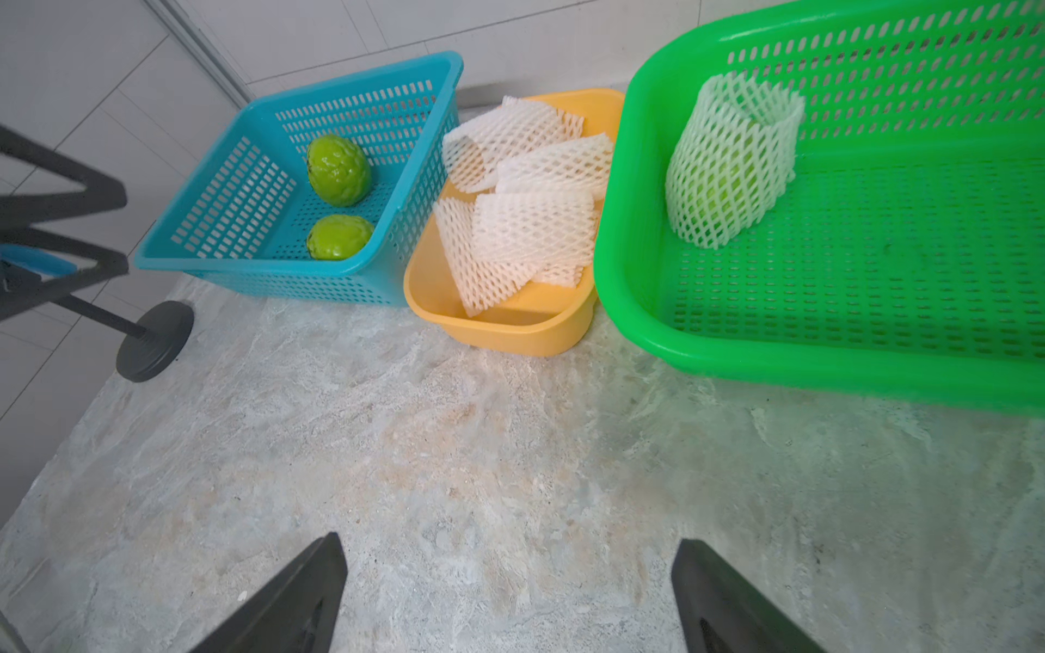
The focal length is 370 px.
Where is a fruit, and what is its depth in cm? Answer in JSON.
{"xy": [339, 168], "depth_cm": 44.5}
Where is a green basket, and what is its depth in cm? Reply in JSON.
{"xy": [879, 291], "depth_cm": 25.2}
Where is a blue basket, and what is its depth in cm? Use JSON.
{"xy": [230, 232], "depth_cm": 48.2}
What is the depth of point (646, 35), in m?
0.405
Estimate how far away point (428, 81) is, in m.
0.394
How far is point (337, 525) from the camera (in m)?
0.312
